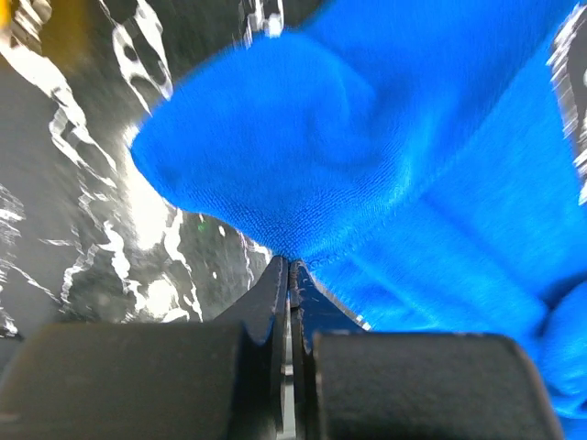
Query: Is the spot at pixel (x=332, y=291) in excess of 0.39m from the lens?
a) No
b) Yes
Result: a) No
Query: What's the front-to-back distance from the spot at pixel (x=305, y=226) to the spot at pixel (x=528, y=190), relative to the camera?
a) 0.047m
b) 0.212m
c) 0.451m
d) 0.099m
Result: d) 0.099m
Query: Checking: how far is the spot at pixel (x=127, y=107) from my camera right now?
a) 0.434m
b) 0.197m
Result: b) 0.197m
Query: The spot at pixel (x=29, y=313) is less than 0.5m from camera, true?
a) No
b) Yes
Result: b) Yes
Query: what's the real distance the spot at pixel (x=305, y=226) to the spot at pixel (x=29, y=313)
a) 0.187m
b) 0.369m
Result: a) 0.187m
Query: The spot at pixel (x=220, y=294) — depth?
a) 0.236m
b) 0.331m
Result: a) 0.236m
Query: How far from the camera would you say the spot at pixel (x=367, y=297) is?
a) 0.437m
b) 0.250m
Result: b) 0.250m
